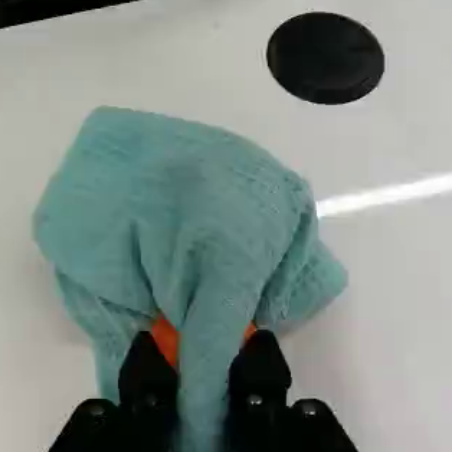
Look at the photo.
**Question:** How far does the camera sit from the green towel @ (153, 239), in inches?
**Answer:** 6 in.

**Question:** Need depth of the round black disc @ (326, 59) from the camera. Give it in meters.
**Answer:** 0.27 m.

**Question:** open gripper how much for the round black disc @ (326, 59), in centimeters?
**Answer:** 9 cm.

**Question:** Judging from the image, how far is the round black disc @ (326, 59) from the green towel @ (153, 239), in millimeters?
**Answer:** 220 mm.

